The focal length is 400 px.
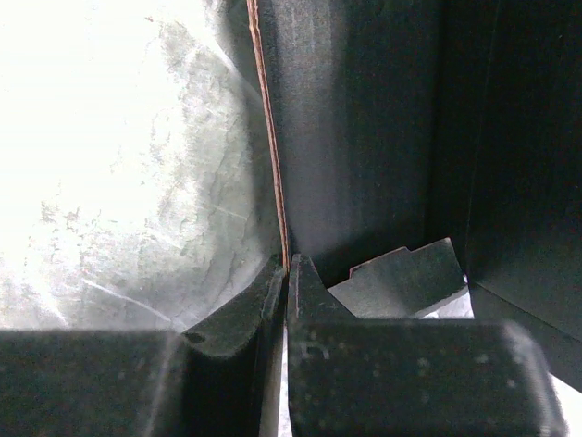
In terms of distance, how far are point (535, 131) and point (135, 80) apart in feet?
0.407

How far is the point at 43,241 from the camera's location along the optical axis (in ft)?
0.375

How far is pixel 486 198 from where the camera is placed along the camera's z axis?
0.150 m

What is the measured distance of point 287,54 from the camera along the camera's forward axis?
0.123 metres

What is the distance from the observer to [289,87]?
12.8 centimetres

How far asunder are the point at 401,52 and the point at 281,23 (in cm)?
4.6

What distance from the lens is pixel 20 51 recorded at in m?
0.099

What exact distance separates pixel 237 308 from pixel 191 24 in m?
0.080

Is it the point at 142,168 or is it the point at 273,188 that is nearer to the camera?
the point at 142,168

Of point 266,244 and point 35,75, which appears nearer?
point 35,75

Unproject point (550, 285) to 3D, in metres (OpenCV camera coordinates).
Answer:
(0.093, 0.024, 0.139)

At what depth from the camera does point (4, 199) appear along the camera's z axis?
0.350 ft

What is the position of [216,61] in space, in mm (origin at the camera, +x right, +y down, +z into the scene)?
(-22, -47, 121)

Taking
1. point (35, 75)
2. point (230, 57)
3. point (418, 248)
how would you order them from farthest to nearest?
1. point (418, 248)
2. point (230, 57)
3. point (35, 75)

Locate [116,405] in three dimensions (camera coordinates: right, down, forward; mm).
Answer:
(-13, 14, 31)

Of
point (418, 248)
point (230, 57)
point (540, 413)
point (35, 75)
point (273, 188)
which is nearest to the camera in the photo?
point (540, 413)

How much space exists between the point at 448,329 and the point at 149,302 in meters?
0.119

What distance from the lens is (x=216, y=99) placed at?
124 millimetres

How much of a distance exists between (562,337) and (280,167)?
0.391 feet

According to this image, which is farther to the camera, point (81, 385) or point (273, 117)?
point (273, 117)

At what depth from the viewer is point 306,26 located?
12.3 cm

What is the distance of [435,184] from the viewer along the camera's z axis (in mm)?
165

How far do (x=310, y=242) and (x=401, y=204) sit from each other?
4.3 centimetres
